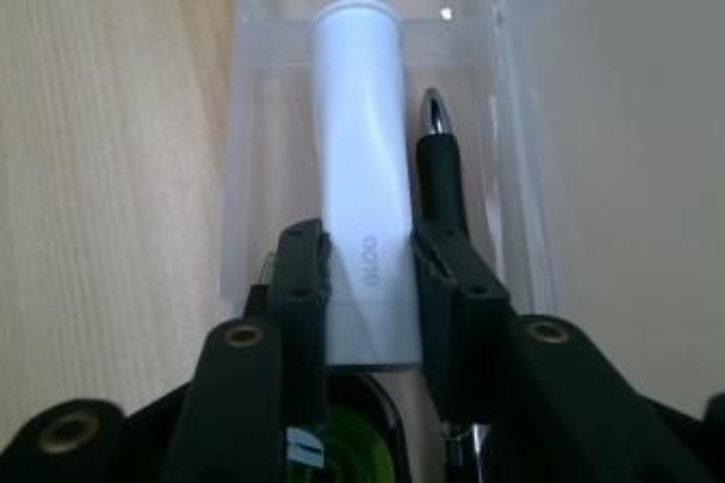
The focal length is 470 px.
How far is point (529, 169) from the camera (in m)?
0.136
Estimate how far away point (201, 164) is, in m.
0.137
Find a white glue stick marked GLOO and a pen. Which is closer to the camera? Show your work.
White glue stick marked GLOO: at (354, 31), depth ≈ 9.5 cm
Pen: at (436, 145), depth ≈ 12.7 cm
Depths: 9.5 < 12.7
Answer: white glue stick marked GLOO
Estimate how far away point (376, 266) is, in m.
0.088
